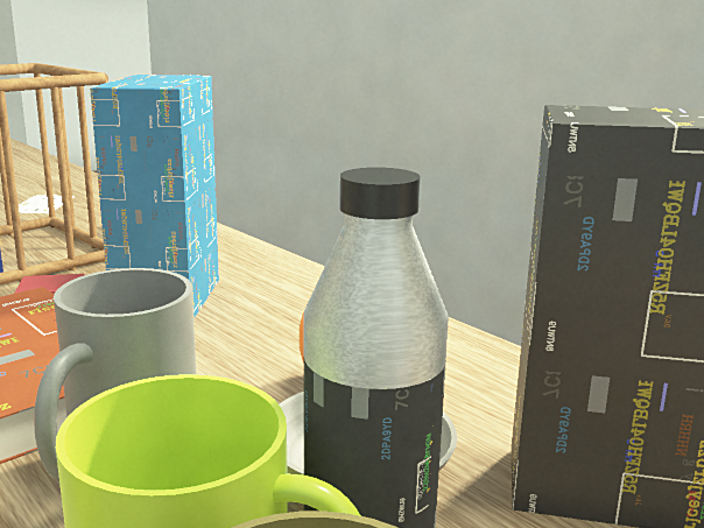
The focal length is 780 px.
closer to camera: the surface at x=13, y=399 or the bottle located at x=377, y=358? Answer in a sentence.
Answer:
Of the surface at x=13, y=399 and the bottle located at x=377, y=358, nearest the camera position is the bottle located at x=377, y=358.
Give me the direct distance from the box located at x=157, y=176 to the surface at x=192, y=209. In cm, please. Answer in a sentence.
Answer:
The real-world distance between the box located at x=157, y=176 and the surface at x=192, y=209 is approximately 4 cm.
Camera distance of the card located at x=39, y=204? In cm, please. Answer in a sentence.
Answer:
The distance from the camera to the card located at x=39, y=204 is 95 cm.
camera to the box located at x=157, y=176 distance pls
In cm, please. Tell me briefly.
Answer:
The depth of the box located at x=157, y=176 is 58 cm.
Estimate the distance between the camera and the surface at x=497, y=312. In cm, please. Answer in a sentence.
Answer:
Relative to the camera, the surface at x=497, y=312 sits at a depth of 104 cm.
